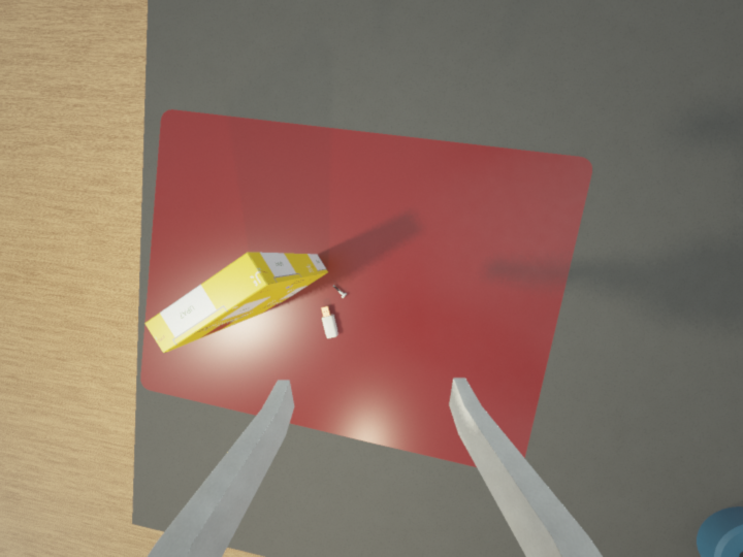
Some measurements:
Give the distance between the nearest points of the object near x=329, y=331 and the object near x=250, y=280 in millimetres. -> approximately 34 mm
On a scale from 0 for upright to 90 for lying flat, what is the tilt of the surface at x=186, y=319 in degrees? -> approximately 90°
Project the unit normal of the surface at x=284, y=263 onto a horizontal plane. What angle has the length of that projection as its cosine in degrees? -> approximately 0°
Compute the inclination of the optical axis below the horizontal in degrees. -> approximately 82°
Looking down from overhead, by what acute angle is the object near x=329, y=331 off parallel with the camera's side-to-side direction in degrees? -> approximately 76°
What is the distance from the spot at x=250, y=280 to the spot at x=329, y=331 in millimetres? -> approximately 164 mm
